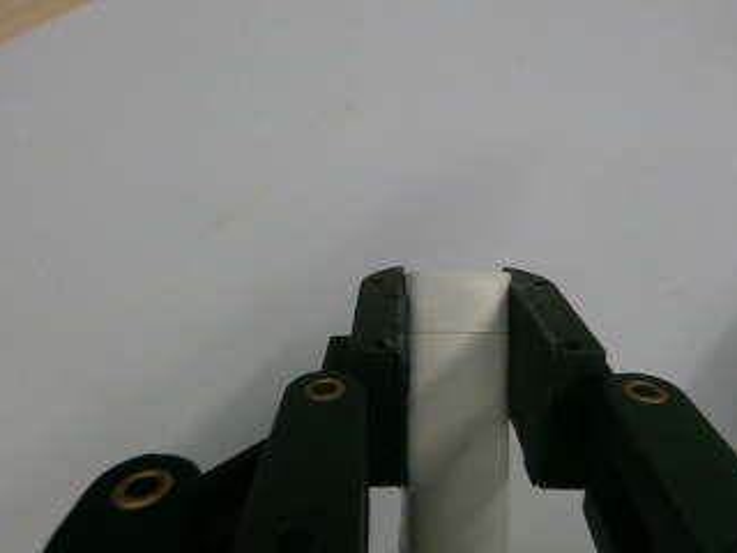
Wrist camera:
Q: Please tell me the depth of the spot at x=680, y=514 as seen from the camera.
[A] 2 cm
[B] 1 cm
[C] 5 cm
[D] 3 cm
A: [C]
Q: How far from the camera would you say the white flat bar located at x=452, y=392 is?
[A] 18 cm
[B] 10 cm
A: [B]
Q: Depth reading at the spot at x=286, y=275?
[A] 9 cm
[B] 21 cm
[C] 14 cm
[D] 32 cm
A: [B]
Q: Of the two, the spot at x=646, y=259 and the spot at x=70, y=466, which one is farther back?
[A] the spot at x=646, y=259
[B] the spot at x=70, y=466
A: [A]
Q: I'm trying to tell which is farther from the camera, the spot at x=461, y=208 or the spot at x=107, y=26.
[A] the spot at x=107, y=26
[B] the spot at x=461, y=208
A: [A]
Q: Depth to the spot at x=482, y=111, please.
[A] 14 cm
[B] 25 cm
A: [B]
